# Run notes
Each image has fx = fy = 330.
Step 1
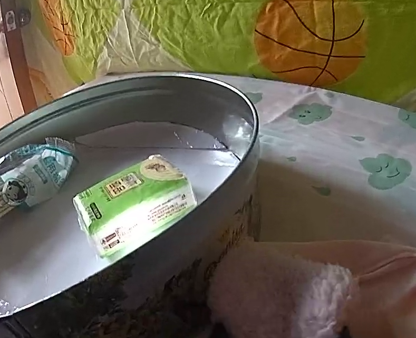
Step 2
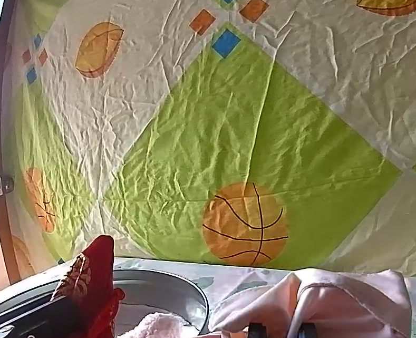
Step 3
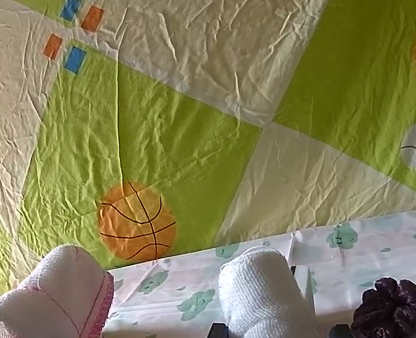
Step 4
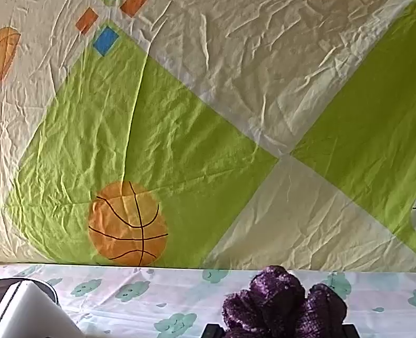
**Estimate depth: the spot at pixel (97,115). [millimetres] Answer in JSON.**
{"estimate_mm": 487}

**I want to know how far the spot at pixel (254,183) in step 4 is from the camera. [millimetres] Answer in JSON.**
{"estimate_mm": 442}

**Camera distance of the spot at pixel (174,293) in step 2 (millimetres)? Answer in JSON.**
{"estimate_mm": 349}

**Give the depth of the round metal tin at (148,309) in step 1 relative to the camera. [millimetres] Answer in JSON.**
{"estimate_mm": 113}

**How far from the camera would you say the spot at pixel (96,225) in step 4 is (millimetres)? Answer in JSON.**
{"estimate_mm": 515}

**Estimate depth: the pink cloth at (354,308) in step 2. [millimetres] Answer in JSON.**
{"estimate_mm": 99}

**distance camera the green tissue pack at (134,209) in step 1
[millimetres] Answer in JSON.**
{"estimate_mm": 180}

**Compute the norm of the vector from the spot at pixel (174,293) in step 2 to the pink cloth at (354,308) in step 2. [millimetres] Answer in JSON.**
{"estimate_mm": 282}

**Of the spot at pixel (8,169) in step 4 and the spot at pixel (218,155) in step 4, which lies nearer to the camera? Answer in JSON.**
{"estimate": "spot at pixel (218,155) in step 4"}

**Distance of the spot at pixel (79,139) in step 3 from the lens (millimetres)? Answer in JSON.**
{"estimate_mm": 516}

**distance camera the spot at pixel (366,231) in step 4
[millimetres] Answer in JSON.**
{"estimate_mm": 411}

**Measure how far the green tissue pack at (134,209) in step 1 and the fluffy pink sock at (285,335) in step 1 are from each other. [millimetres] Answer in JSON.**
{"estimate_mm": 115}

